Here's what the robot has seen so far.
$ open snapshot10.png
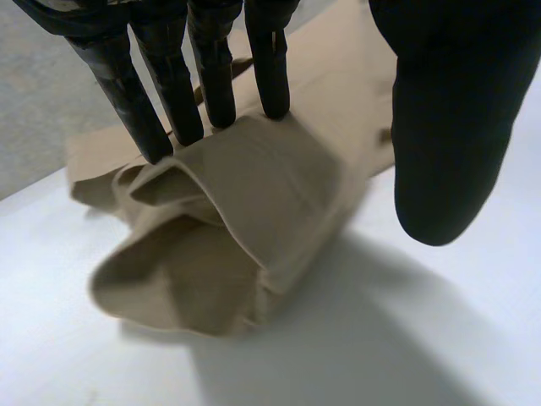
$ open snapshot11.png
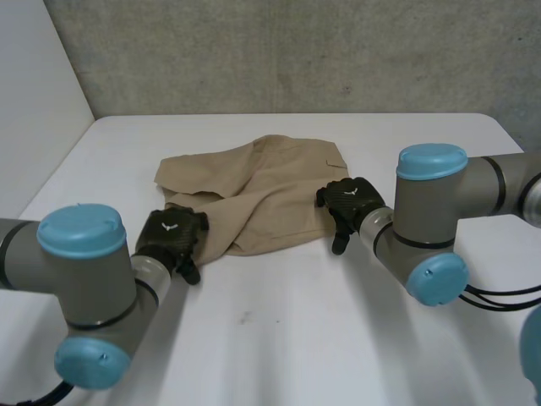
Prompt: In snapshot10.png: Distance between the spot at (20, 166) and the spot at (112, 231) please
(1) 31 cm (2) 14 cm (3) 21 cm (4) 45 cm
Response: 4

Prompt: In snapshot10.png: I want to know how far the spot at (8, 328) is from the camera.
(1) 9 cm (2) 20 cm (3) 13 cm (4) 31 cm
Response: 2

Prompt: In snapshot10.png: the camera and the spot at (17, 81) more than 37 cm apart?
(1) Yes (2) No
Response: 1

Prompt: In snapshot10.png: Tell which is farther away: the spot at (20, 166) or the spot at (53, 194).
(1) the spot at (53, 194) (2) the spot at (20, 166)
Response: 2

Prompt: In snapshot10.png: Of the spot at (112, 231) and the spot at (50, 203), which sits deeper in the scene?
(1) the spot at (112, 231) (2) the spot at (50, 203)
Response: 2

